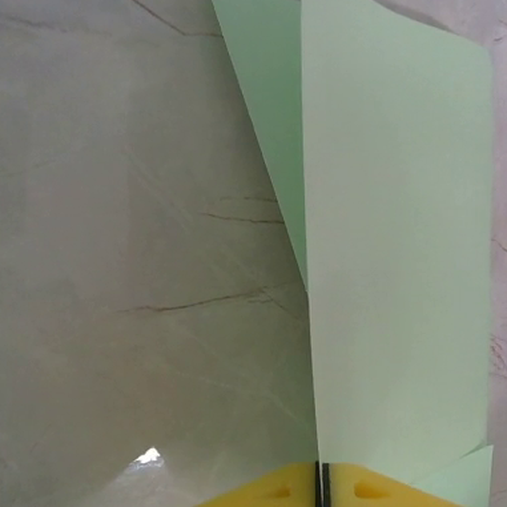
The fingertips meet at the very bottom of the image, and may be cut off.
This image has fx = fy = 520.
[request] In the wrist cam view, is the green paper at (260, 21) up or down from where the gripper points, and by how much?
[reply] 75 mm up.
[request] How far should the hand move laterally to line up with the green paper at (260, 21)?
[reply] 12 mm left.
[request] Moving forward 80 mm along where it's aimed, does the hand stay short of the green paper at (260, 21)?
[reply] No.
